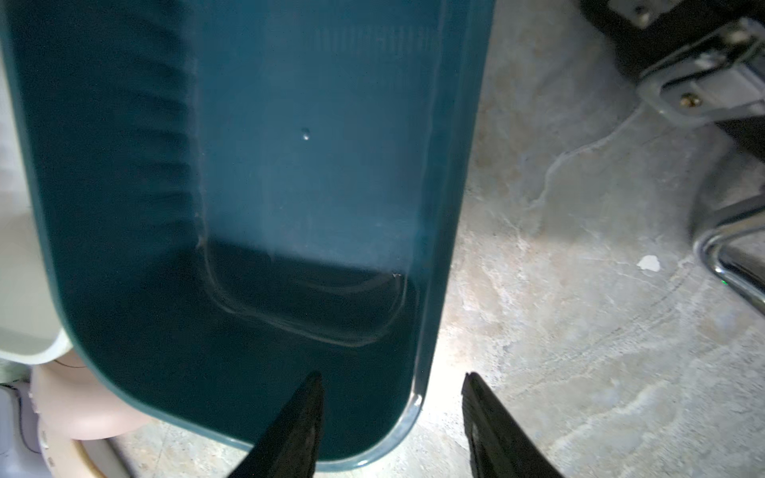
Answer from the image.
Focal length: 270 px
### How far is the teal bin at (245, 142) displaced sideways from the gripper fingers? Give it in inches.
Left by 3.3 in.

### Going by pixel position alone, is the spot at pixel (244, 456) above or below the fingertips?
Below.

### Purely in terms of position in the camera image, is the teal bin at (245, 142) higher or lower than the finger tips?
Higher.

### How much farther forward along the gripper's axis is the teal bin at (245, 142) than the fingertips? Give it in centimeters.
9.8 cm.

